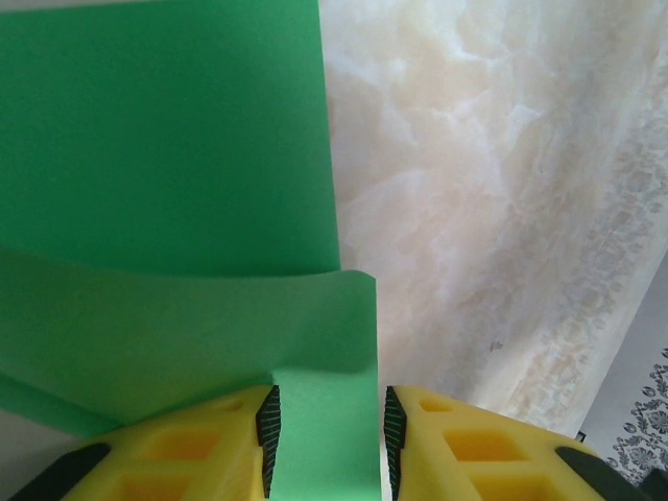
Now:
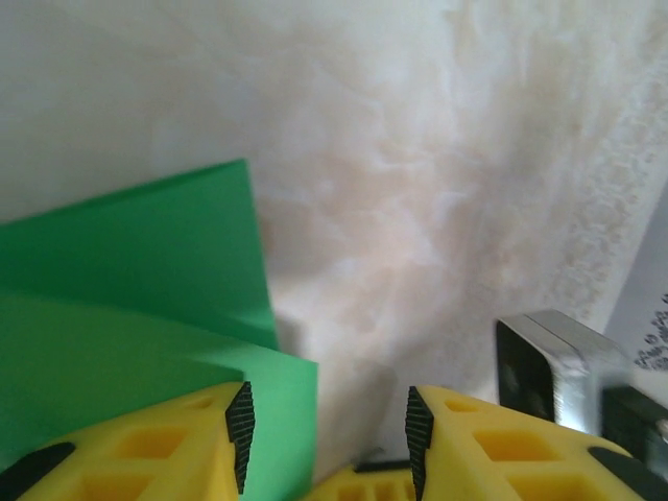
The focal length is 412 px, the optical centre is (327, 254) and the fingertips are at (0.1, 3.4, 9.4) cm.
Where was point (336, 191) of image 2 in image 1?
[408, 76]
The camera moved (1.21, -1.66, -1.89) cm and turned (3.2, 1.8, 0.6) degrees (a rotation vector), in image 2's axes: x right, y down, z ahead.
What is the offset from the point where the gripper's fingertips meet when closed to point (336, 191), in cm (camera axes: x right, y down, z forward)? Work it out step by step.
Match in image 1: (408, 76)
Lens distortion: small
Without the rotation = (408, 76) rotated by (-3.2, -1.8, -0.6) degrees = (391, 103)
Disparity in y = 103 − 191 = -88 px
Pixels from centre = 103 − 254 = -151 px
Depth = (focal length × move down − pixels from centre × move ahead) / disparity = (412 × (-1.66) − (-151) × (-1.89)) / (-88) = (-683.92 − 285.39) / (-88) = -969.31 / (-88) = 11.0 cm
Right of the camera = (x − centre x) × depth / focal length = (336 − 327) × 11.0 / 412 = 0.2 cm
Down from the camera = (y − centre y) × depth / focal length = (191 − 254) × 11.0 / 412 = -1.7 cm
Offset = (right, down, depth) − fingertips = (0.2, -1.7, 11.0) − (0.1, 3.4, 9.4) = (0.1, -5.1, 1.6) cm
If I closed now, would that point be between the fingertips? no
